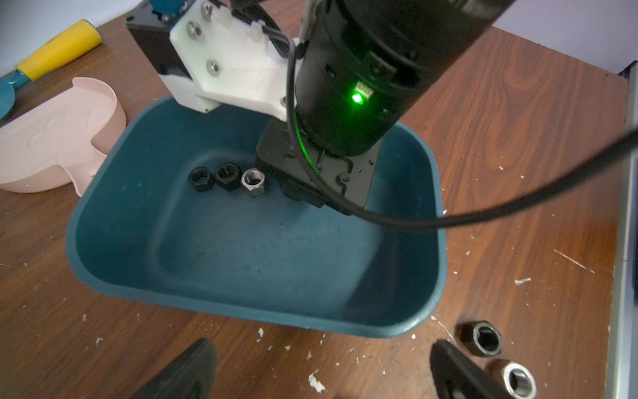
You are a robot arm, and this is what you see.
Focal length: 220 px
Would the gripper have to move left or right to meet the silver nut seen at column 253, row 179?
Left
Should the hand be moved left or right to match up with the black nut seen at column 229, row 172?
Left
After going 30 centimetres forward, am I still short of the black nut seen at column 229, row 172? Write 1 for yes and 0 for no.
0
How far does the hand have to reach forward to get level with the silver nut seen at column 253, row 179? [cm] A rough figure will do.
16 centimetres
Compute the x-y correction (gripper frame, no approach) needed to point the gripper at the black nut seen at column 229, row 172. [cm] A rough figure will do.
Left: 9 centimetres, up: 2 centimetres
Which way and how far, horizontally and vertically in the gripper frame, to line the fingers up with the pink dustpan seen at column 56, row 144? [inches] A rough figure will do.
Left: 11 inches, up: 2 inches
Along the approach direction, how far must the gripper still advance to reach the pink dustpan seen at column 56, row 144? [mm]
188 millimetres
